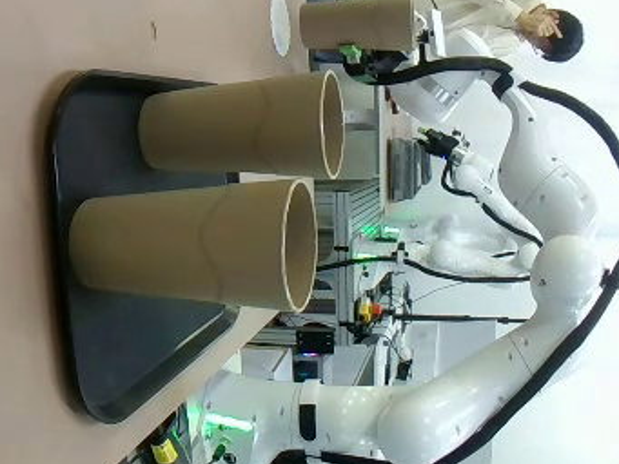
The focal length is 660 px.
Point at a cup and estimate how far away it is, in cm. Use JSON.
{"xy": [282, 124], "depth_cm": 47.3}
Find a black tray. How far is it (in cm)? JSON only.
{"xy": [127, 343], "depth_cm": 54.4}
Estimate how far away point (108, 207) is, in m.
0.440
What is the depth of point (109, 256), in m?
0.427
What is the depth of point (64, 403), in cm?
45.3
